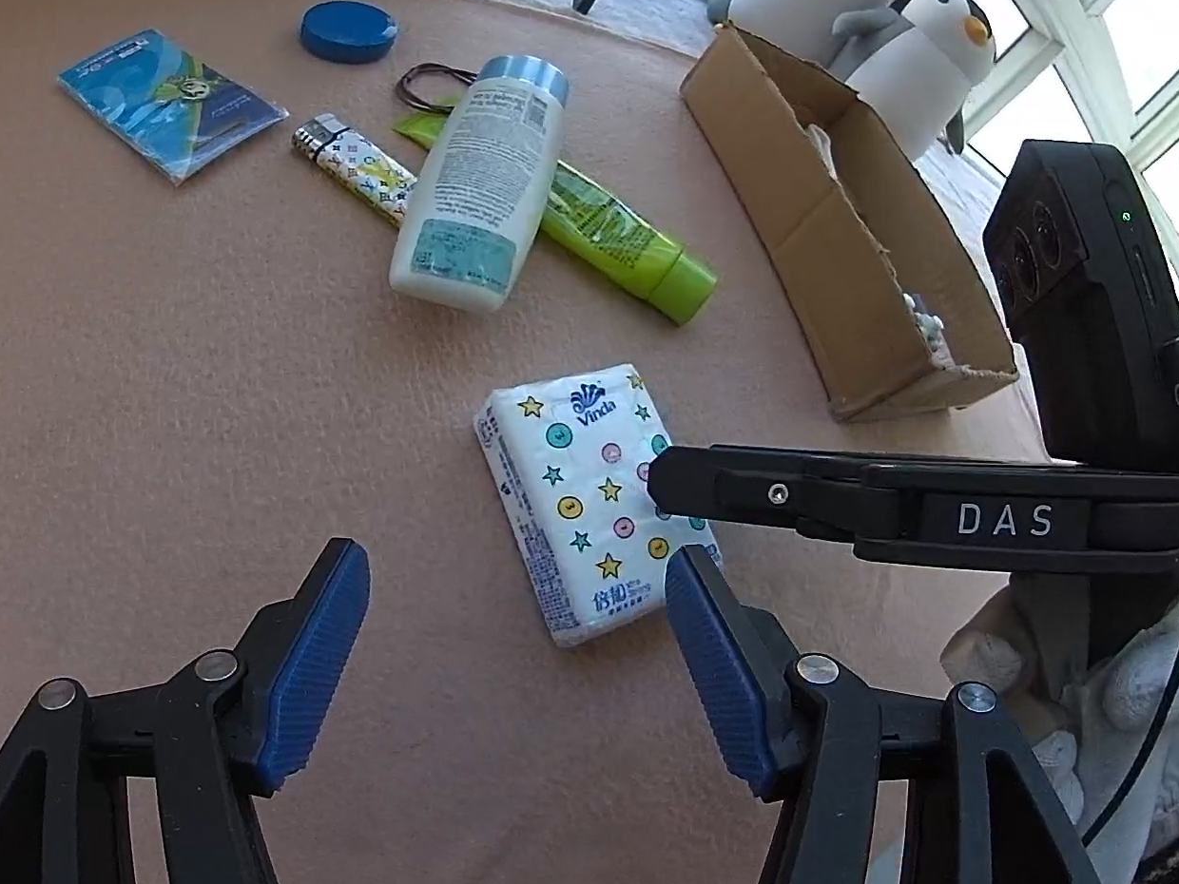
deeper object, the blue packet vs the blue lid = The blue lid
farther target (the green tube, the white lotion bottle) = The green tube
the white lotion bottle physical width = 4.5 centimetres
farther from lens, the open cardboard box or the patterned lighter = The open cardboard box
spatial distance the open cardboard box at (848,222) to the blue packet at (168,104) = 30.9 centimetres
